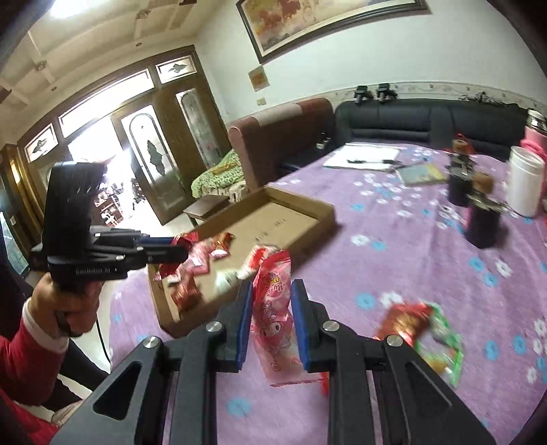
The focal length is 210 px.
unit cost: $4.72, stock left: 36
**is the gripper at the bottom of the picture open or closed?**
partly open, around a packet

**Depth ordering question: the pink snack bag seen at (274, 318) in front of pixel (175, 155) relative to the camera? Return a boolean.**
True

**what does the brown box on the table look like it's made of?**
It looks like it's made of cardboard.

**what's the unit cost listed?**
$4.72

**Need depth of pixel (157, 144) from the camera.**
Roughly 259cm.

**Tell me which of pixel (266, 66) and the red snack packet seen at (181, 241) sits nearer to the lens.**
The red snack packet seen at (181, 241).

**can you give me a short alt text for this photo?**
A gripper reaches for a shiny packet on a floral-covered table while a person holds another device over an open box.

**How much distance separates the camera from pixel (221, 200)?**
Roughly 147cm.

